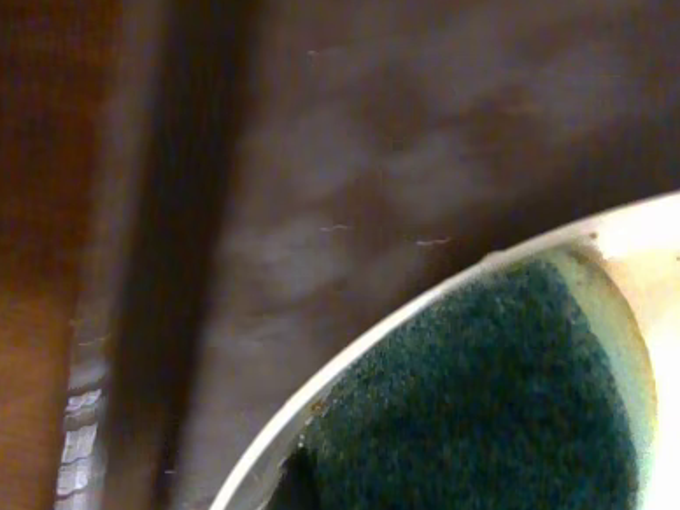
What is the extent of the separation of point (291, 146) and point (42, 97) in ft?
0.142

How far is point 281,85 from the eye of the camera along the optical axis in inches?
3.56

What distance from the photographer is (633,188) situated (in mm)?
86

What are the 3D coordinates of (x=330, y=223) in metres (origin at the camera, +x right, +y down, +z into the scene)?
(-0.002, -0.005, 0.094)

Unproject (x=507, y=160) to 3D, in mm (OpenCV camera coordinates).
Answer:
(26, -15, 88)

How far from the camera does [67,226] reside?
10.0cm

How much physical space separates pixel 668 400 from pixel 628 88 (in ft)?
0.172

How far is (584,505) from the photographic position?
0.309 feet

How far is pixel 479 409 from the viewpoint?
0.091m

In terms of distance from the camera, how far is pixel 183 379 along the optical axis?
103 mm

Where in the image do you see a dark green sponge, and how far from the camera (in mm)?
(489, 419), 91 mm

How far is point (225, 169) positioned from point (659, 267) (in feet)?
0.237

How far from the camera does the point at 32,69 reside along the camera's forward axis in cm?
9.6

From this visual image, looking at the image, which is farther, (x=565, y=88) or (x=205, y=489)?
(x=205, y=489)

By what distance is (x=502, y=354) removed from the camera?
0.297 ft
